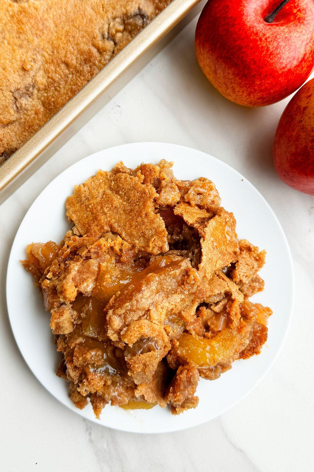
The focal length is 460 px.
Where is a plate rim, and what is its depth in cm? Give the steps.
Position in the image: (290, 311)
Edge pixels: (158, 143), (165, 431)
Apparent size = √((165 − 158)² + (431 − 143)²) = 288 px
Real size ≈ 18.7 cm
Distance = focal length × real size ÷ apparent size = 460 × 18.7 ÷ 288 = 29.9 cm
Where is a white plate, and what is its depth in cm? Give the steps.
Position in the image: (246, 227)
Edge pixels: (6, 291), (291, 274)
Apparent size = √((291 − 6)² + (291 − 274)²) = 286 px
Real size ≈ 18.2 cm
Distance = focal length × real size ÷ apparent size = 460 × 18.2 ÷ 286 = 29.3 cm
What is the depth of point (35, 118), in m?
0.281
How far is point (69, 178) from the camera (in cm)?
29.7
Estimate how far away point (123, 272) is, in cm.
26.7
